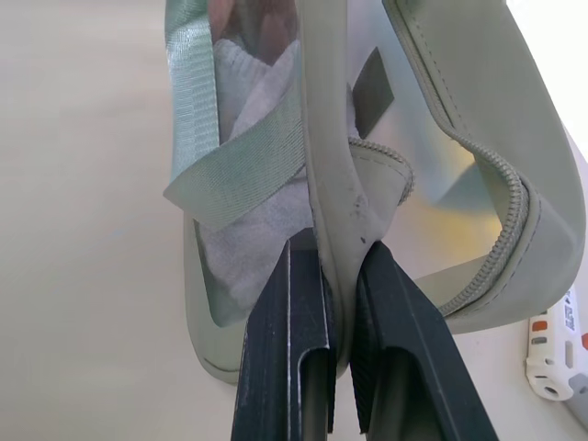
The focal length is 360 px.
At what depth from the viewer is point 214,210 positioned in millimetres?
122

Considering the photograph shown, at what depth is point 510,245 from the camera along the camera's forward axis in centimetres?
8.5

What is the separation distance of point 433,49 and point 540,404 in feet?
0.935

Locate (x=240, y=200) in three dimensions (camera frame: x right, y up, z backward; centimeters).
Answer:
(-1.6, 0.6, -11.8)

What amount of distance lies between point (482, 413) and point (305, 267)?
3.6 cm

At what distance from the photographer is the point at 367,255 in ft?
0.234

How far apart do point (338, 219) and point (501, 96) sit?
0.081 m

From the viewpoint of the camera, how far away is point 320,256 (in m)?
0.070

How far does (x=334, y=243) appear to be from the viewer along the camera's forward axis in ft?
0.228

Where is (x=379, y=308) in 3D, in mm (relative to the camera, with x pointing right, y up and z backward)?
(15, -15, -61)

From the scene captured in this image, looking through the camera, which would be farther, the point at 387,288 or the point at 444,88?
the point at 444,88

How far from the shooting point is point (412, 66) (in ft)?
0.396

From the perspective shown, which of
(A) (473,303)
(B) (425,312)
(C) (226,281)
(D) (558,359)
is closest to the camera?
(B) (425,312)

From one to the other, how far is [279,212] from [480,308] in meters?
0.066

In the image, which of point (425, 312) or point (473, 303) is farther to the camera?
point (473, 303)

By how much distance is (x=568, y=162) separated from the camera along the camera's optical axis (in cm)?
10.5

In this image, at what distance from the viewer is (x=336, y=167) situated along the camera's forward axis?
0.244ft

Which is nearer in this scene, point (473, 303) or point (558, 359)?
point (473, 303)

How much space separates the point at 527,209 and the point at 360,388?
2.45 inches

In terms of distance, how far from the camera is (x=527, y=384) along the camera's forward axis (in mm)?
274

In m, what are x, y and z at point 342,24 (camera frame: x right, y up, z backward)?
(0.011, 0.042, -0.078)

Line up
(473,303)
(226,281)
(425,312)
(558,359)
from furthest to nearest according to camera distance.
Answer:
(558,359), (226,281), (473,303), (425,312)

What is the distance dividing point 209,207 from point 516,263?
9.0 centimetres
